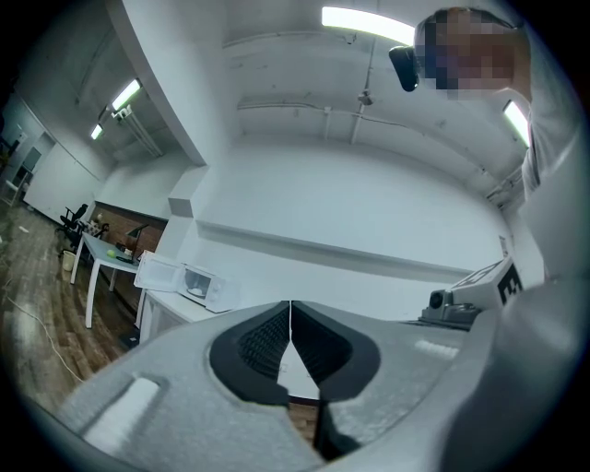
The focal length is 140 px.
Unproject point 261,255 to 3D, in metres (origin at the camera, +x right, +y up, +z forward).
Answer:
(-0.304, -0.216, 1.327)

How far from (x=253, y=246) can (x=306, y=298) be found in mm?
715

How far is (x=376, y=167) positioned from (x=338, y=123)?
796 millimetres

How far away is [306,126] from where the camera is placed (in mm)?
1710

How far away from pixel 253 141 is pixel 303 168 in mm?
1008

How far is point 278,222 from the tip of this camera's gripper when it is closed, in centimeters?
118.9

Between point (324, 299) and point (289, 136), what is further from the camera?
point (289, 136)

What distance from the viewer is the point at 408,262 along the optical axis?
3.639ft

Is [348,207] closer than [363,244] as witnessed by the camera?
No

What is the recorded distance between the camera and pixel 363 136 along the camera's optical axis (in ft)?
5.363

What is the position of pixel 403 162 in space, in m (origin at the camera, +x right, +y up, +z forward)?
(1.617, 1.039, 1.582)

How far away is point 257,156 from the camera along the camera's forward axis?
169.9 centimetres

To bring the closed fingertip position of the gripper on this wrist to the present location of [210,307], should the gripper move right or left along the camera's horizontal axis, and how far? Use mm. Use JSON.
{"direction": "left", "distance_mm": 580}

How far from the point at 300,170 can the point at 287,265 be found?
108.2 cm

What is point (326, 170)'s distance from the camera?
1.527 meters

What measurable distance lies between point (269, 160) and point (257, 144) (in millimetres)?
488

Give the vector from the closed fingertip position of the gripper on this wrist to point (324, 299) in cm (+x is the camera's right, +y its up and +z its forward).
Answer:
(27.5, -52.0, 102.2)

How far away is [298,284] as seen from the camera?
1200 mm

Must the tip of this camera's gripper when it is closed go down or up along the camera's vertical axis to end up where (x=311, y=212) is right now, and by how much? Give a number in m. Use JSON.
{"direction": "up", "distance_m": 0.257}

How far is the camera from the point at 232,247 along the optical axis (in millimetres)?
1381

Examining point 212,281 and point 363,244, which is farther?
point 363,244

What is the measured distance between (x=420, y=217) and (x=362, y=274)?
979 millimetres

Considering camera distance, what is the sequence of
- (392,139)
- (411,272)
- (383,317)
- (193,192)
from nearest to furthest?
(383,317), (411,272), (193,192), (392,139)

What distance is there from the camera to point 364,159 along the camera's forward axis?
1.601 metres

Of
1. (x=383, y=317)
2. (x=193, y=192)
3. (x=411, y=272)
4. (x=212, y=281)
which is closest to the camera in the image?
(x=212, y=281)

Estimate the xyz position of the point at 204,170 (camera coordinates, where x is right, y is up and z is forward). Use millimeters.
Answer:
(-1059, 765, 1420)

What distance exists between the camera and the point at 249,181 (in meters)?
1.520
